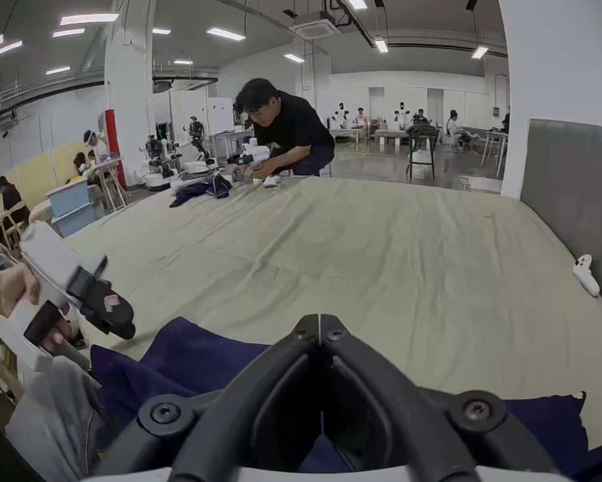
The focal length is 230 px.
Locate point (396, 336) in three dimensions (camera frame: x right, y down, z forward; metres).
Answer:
(0.141, 0.147, 0.304)

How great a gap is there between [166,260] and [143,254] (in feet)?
0.397

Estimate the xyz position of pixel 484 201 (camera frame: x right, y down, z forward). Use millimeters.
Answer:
(745, -142, 706)

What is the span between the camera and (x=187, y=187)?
1056 millimetres

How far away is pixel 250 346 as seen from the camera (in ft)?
1.032

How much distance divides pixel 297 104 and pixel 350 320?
1.280 meters

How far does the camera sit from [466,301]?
0.328 metres

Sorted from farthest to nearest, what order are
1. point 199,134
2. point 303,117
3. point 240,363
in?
point 199,134 > point 303,117 > point 240,363

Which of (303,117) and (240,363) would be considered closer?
(240,363)

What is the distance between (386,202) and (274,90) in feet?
2.973

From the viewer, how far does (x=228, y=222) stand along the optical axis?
2.371 feet

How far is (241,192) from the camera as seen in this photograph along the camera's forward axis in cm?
102.4

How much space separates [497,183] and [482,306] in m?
3.464

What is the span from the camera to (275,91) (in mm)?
1090

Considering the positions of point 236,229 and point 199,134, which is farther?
point 199,134

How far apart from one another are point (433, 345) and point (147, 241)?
2.662 feet

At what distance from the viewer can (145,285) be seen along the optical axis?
453 mm

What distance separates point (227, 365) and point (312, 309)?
0.168m

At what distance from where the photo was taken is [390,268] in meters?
0.446

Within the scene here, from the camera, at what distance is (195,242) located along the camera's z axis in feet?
2.041

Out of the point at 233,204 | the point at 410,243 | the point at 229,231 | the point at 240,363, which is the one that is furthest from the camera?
the point at 233,204

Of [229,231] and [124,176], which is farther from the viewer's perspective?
[124,176]

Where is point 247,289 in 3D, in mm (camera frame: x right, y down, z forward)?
(-105, 97, 434)
